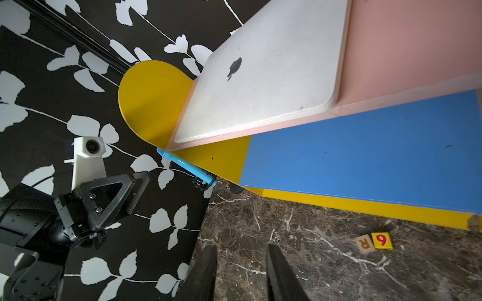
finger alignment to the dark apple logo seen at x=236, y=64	5mm left; 88mm up
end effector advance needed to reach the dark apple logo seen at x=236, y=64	233mm
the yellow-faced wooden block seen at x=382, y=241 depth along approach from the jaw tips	183mm
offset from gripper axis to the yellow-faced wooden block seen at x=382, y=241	304mm right; 226mm down
